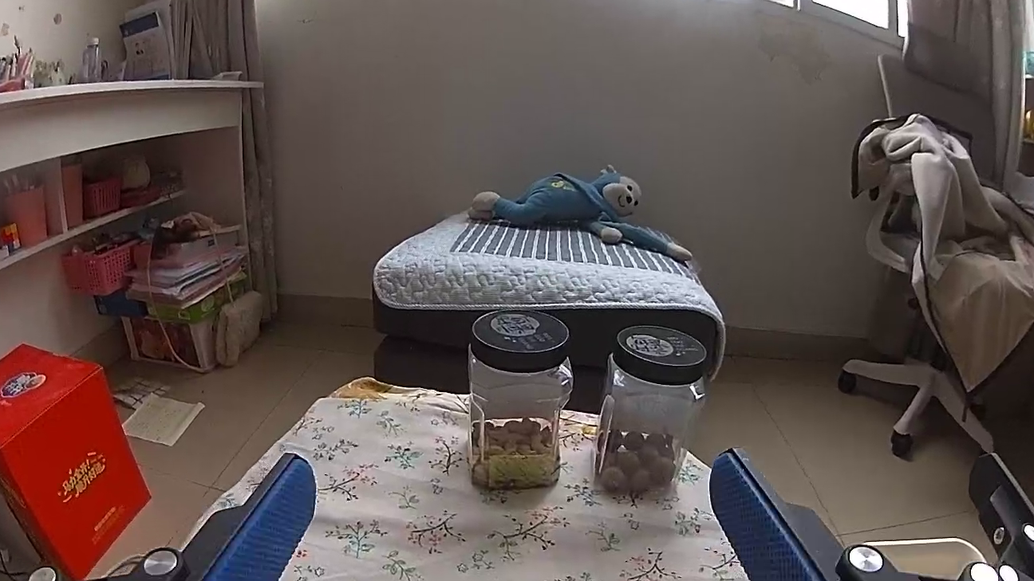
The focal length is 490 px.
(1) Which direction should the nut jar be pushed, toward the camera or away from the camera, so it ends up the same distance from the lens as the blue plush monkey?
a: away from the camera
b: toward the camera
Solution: a
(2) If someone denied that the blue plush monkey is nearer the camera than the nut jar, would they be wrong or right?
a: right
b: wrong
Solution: a
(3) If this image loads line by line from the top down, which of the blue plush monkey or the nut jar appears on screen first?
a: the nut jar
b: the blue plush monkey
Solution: b
